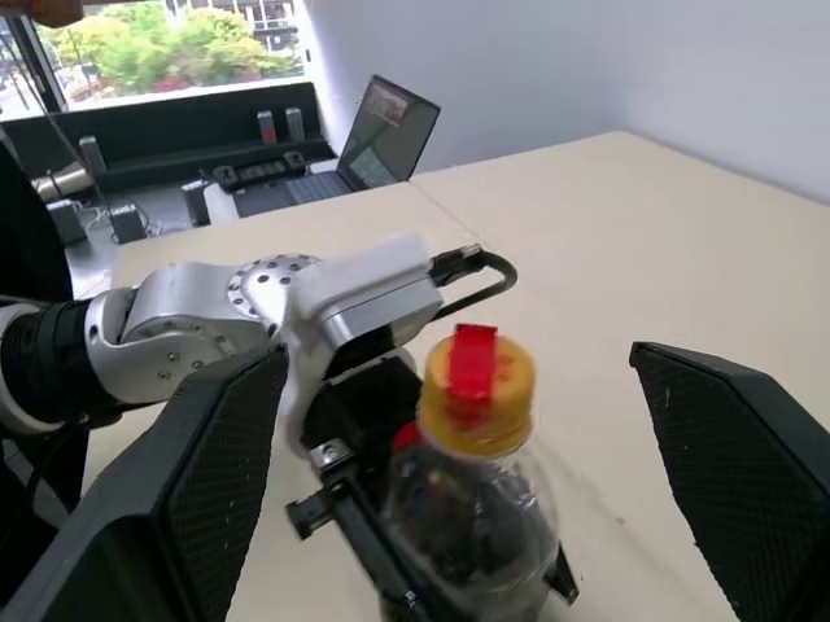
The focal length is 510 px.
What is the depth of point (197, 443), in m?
0.06
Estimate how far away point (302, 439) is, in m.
0.20
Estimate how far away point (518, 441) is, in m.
0.13
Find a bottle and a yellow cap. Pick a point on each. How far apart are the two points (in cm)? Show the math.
Bottle: at (457, 452), depth: about 13.1 cm
Yellow cap: at (476, 394), depth: about 11.8 cm
Offset in the image plane: about 1.8 cm
Depth offset = 13.1 - 11.8 = 1.3 cm
Distance = sqrt(offset in the image plane^2 + depth offset^2) = sqrt(1.8^2 + 1.3^2) = 2.2 cm
